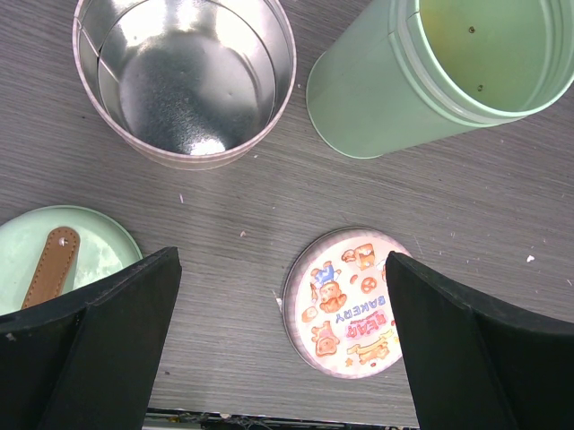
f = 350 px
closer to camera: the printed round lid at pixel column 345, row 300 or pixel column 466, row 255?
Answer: The printed round lid at pixel column 345, row 300
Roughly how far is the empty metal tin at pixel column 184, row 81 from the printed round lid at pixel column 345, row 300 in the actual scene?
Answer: 8.8 in
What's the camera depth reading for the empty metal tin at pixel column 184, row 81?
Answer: 10.8 in
